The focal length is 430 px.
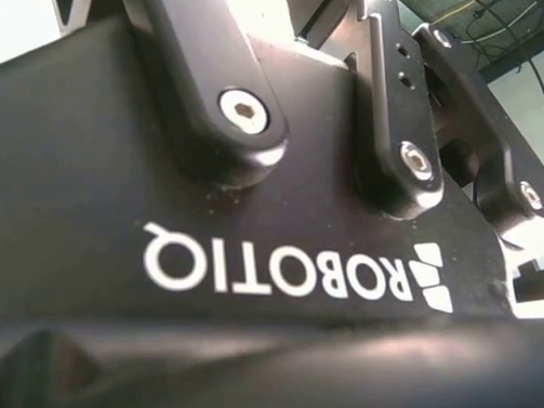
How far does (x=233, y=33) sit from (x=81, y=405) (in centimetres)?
7.2

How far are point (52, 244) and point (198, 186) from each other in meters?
0.026

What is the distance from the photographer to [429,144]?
0.108 metres

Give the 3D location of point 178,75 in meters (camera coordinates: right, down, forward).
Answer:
(-0.017, -0.024, 0.079)

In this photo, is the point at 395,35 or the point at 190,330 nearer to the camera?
the point at 190,330

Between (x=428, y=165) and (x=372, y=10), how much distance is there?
6.2 cm

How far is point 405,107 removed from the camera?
0.111 m

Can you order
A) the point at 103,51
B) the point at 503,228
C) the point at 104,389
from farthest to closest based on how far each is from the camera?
the point at 503,228 → the point at 103,51 → the point at 104,389

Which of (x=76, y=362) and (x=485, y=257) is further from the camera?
(x=485, y=257)

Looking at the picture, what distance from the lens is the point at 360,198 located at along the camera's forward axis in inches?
3.90

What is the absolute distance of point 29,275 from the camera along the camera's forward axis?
64 mm

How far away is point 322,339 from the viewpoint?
0.076m

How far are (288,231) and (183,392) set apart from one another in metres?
0.035

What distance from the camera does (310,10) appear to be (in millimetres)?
165

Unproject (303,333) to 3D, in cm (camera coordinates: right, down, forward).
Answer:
(0.6, 2.3, 7.7)

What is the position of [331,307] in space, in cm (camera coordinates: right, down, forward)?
(1.1, 2.0, 8.2)

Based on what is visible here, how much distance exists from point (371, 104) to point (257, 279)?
0.057 m

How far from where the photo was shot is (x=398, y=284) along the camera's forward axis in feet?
0.303

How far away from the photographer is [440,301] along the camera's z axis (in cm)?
9.6

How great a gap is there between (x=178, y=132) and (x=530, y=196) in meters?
0.105

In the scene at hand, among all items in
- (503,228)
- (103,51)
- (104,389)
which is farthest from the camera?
(503,228)

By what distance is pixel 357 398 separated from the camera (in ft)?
0.221

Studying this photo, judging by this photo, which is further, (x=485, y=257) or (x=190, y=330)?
(x=485, y=257)
